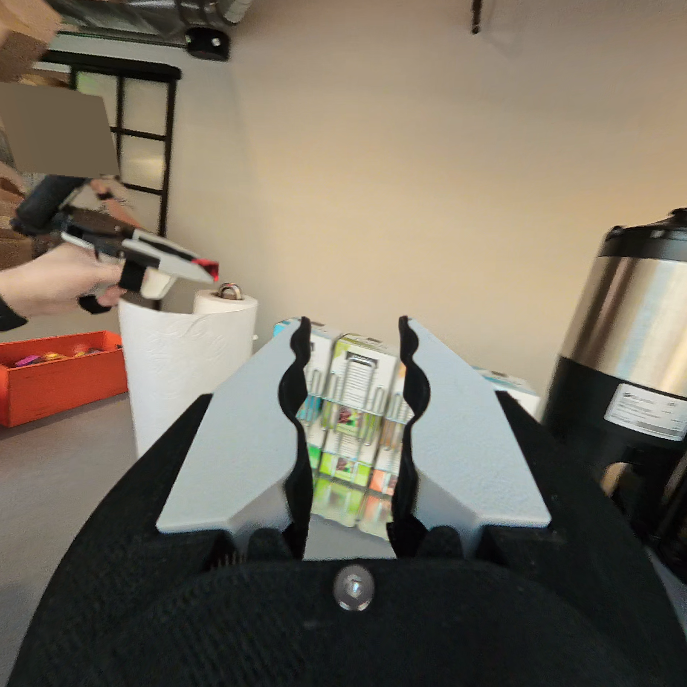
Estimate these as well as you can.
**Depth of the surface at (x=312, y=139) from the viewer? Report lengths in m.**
It's 2.445 metres away.

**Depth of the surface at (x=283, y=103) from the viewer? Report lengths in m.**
It's 2.466 metres away.

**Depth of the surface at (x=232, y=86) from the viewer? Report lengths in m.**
It's 2.562 metres away.

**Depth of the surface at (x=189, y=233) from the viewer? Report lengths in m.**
It's 2.882 metres away.

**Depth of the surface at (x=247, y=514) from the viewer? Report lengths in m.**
It's 0.065 metres away.

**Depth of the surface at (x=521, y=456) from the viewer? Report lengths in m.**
It's 0.073 metres away.

